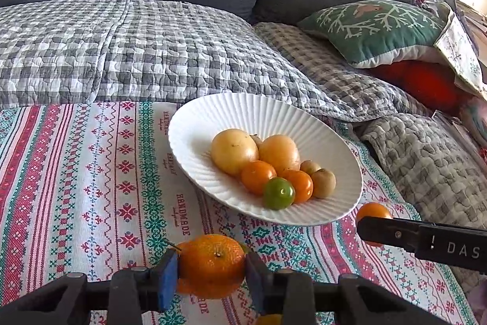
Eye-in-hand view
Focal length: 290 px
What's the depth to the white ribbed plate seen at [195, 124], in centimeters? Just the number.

31.5

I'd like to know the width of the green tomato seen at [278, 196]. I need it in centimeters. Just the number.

2.7

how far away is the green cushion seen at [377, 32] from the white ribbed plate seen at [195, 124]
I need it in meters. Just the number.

0.446

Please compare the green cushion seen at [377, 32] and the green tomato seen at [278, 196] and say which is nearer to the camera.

green tomato

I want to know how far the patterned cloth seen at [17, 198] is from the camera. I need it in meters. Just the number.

0.228

